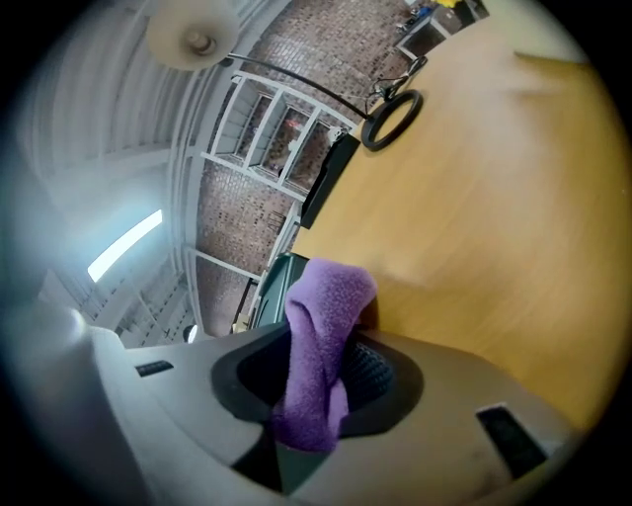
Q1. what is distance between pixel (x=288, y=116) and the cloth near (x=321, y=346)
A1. 241.4 cm

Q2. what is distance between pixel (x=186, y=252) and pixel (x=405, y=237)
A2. 401.9 cm

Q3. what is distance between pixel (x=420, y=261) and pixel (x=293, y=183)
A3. 234.5 cm

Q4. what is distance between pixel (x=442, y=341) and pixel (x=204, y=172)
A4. 305.0 cm

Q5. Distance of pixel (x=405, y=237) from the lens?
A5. 11.9 cm

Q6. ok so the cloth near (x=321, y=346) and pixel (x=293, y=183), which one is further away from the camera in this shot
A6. Pixel (x=293, y=183)

